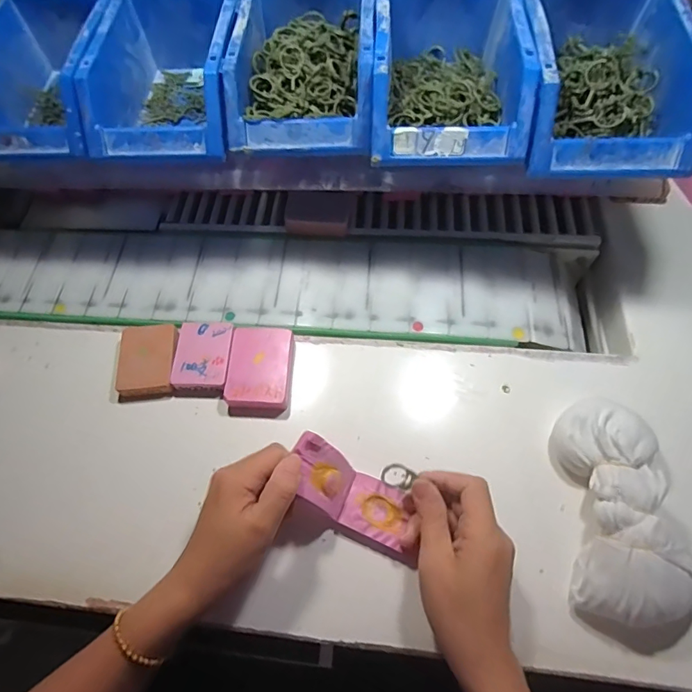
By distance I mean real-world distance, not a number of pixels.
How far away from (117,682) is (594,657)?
33.2 cm

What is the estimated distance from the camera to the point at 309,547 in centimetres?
36.8

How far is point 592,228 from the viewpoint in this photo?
51.3 cm

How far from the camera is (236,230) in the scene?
521mm

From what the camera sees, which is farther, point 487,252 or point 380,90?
point 487,252

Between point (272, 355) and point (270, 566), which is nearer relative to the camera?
point (270, 566)

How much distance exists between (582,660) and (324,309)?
1.154ft

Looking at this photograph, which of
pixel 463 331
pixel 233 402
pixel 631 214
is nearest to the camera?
pixel 233 402

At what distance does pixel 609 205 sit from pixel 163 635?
0.59 m

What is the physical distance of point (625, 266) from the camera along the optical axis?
0.49 meters

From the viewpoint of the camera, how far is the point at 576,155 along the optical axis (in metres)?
0.36

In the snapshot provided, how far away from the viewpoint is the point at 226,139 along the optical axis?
0.38m

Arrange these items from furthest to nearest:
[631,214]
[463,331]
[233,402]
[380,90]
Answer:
[631,214], [463,331], [233,402], [380,90]

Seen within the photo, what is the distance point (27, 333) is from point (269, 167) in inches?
12.24

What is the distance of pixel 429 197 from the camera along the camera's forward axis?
21.13 inches

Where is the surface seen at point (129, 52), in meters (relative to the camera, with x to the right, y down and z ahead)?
(-0.209, -0.283, 0.424)

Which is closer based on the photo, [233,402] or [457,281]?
[233,402]

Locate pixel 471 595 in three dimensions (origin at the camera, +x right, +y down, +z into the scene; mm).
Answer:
(79, 160, 294)

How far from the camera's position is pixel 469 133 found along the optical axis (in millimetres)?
369

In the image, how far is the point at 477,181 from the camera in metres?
0.41

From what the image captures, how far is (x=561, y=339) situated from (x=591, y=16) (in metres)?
0.29

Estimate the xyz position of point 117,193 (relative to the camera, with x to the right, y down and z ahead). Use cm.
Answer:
(-29.1, -19.3, 55.5)

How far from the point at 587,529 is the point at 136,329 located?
0.44 metres
